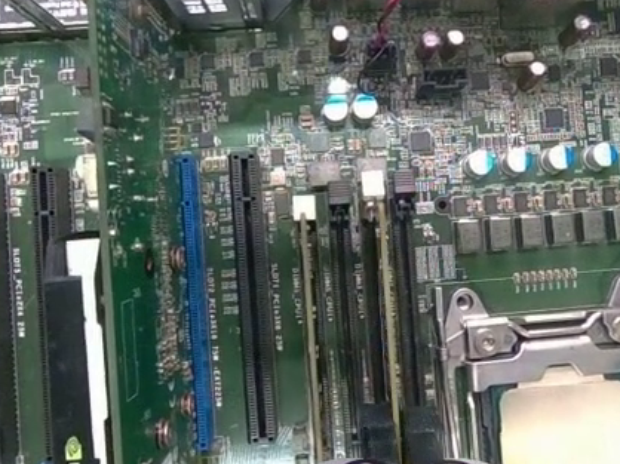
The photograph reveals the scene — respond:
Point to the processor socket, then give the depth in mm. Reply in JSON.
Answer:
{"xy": [564, 398], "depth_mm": 183}

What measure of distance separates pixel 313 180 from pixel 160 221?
51 millimetres

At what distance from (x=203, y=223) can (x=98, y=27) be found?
8.0 cm

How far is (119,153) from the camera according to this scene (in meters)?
0.132

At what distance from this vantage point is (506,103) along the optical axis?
0.191 meters

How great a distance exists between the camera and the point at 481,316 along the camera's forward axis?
7.43 inches

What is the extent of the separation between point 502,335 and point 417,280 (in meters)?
0.032

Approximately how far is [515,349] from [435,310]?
2.9 centimetres

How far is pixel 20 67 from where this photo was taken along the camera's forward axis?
0.643 ft

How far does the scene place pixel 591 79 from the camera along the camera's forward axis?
0.624ft

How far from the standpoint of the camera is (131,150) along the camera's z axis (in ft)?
0.456

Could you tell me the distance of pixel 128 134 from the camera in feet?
0.450

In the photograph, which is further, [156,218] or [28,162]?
[28,162]

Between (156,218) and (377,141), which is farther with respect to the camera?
(377,141)

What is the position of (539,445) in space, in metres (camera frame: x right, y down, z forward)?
(0.073, 0.068, 0.183)

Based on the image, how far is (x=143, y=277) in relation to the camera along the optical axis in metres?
0.142

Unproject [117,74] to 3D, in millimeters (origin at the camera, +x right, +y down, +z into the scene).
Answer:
(-43, -35, 134)
